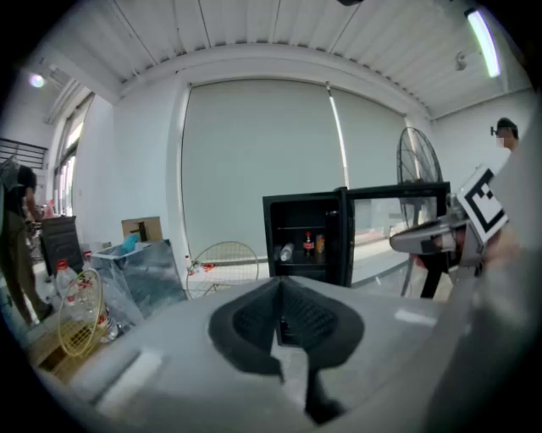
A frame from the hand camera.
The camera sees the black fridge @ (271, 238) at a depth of 60.9 centimeters.
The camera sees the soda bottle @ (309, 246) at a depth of 71.3 centimeters.
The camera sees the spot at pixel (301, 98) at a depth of 112.1 centimeters.
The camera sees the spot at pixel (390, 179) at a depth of 130.5 centimeters.
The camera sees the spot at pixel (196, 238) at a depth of 117.2 centimeters.
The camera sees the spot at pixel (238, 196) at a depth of 117.1 centimeters.
